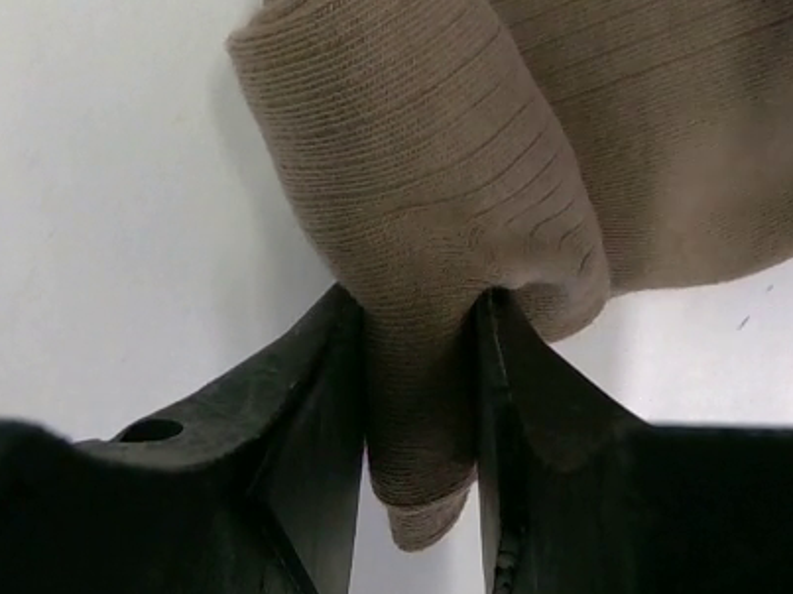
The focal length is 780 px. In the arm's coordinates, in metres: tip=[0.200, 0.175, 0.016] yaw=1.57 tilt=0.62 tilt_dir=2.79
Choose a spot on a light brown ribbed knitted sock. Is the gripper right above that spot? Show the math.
Light brown ribbed knitted sock: pixel (660, 87)
Where the gripper would land: (423, 288)
Gap right in the picture ≈ 0.046 m
Gap up in the picture ≈ 0.038 m
Picture right, in the arm's axes = (cos(yaw), sin(yaw)) = (cos(1.57), sin(1.57)) = (0.001, 1.000)
Picture up, in the arm's axes = (-sin(yaw), cos(yaw)) = (-1.000, 0.001)
Move = gap right × picture right + gap up × picture up = 0.046 × (0.001, 1.000) + 0.038 × (-1.000, 0.001) = (-0.038, 0.046) m
Target = tip + move = (0.200, 0.175) + (-0.038, 0.046) = (0.162, 0.221) m
Distance to move = √((-0.038)² + 0.046²) = 0.060 m
Lined up (within 0.02 m)? 0.060 ≥ 0.02, so no
